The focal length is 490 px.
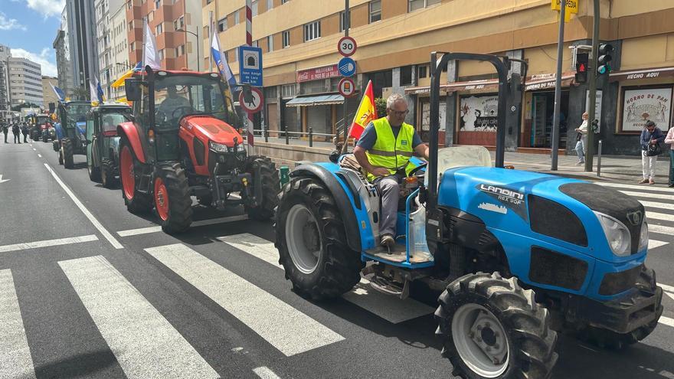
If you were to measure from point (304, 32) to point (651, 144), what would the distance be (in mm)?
25347

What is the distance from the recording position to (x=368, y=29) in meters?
27.4

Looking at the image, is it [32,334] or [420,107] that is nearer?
[32,334]

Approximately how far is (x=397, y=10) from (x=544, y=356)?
24.9 metres

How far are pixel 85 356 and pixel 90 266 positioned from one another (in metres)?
2.62

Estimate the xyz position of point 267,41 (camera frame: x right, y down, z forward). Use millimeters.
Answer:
(-5351, -11412, 37594)

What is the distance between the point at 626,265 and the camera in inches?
116

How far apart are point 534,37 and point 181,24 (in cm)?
4606

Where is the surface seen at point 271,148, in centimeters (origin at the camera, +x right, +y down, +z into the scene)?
(-316, -196, 2352)

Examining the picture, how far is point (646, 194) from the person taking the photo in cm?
1069

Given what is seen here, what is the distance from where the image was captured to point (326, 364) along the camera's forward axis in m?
3.51

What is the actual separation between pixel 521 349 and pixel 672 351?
1.73 meters

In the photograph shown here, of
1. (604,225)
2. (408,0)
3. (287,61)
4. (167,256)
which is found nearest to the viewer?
(604,225)

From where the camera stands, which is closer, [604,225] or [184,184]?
[604,225]

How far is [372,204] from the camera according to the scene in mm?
4316

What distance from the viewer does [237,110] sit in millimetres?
9594

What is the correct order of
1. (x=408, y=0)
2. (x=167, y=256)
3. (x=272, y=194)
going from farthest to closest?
(x=408, y=0) > (x=272, y=194) > (x=167, y=256)

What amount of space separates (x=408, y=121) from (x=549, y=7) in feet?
28.4

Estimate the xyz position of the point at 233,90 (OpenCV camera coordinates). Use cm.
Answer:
(-224, -215, 1058)

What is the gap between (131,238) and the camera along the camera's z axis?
747cm

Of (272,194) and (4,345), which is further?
(272,194)

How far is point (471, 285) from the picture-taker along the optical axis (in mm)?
3018

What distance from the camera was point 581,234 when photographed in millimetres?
2885
